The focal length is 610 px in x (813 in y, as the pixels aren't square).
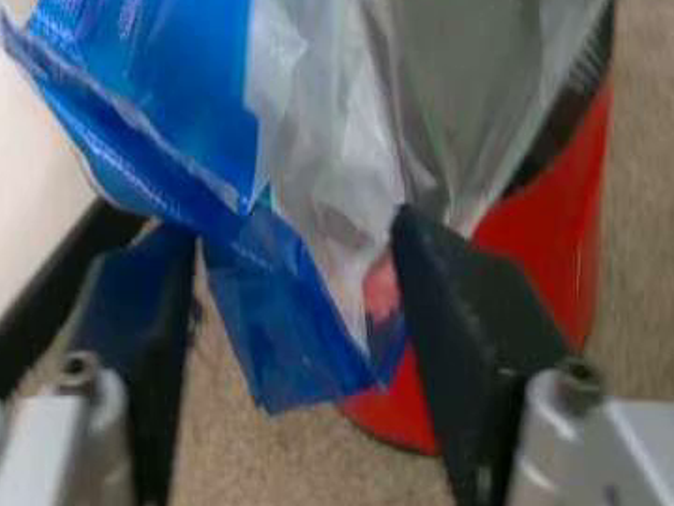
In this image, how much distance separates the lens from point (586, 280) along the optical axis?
33.6 cm

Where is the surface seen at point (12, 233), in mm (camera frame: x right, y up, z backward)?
(-270, 12, -468)

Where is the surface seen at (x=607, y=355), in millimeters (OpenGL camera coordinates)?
(155, -44, -377)

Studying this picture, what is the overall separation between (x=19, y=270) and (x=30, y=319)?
0.036 m

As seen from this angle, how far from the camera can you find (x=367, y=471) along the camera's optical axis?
0.386m

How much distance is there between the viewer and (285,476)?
40.0 centimetres

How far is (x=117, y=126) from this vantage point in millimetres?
112

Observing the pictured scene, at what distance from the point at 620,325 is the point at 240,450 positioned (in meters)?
0.246

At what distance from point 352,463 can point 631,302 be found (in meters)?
0.182

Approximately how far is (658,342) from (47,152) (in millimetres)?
442

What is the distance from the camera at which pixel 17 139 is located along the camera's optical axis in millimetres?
449

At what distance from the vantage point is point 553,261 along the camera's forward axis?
0.933ft

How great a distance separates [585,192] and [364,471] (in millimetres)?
186

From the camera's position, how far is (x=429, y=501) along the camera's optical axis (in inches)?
14.40

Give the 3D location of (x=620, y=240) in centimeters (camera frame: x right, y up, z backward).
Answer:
(17.6, 0.6, -40.8)

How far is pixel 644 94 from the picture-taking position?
454 mm

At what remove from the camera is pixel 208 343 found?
0.467 m
